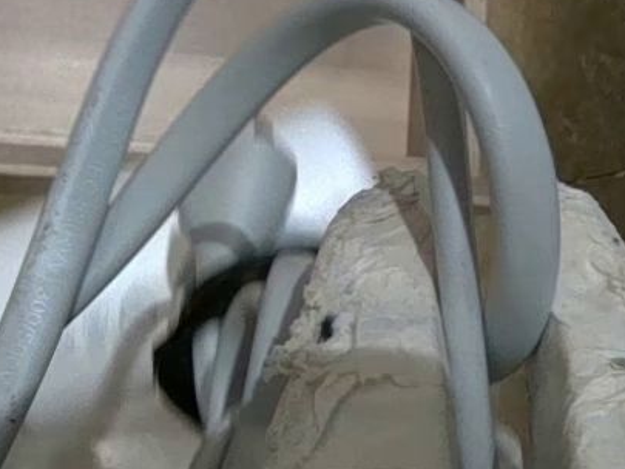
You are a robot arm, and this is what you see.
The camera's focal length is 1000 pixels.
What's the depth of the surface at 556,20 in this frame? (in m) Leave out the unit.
0.83
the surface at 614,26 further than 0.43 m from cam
Yes.
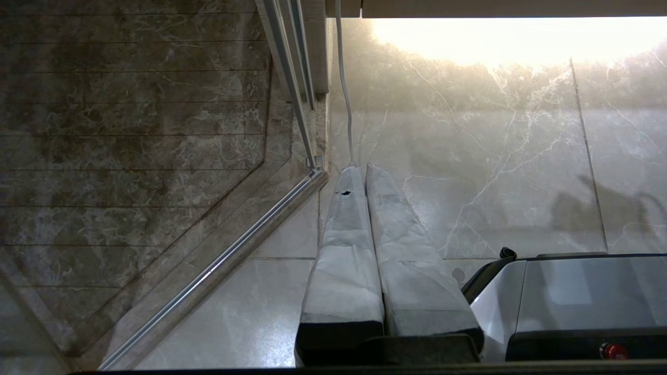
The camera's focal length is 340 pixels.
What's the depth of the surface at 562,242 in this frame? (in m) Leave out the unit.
0.65
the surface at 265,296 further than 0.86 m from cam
No.
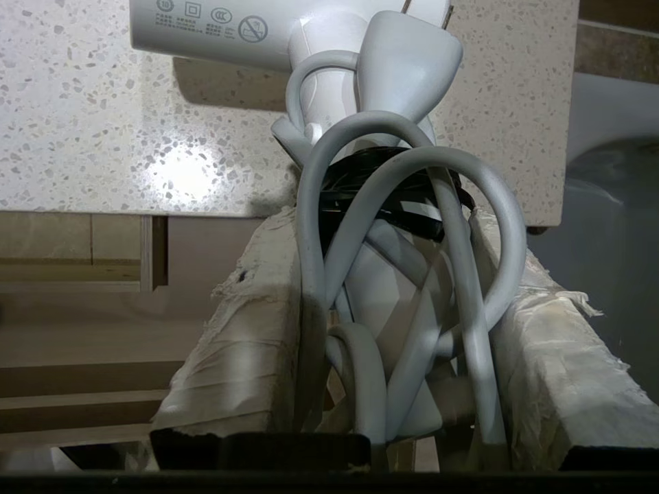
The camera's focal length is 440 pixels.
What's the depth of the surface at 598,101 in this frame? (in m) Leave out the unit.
0.56
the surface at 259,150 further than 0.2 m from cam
Yes.
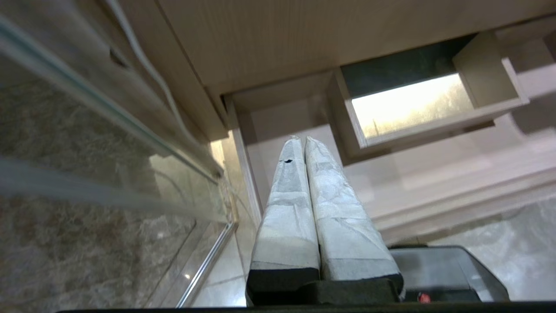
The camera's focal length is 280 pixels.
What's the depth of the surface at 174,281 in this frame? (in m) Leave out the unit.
0.83
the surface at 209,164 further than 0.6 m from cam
Yes.
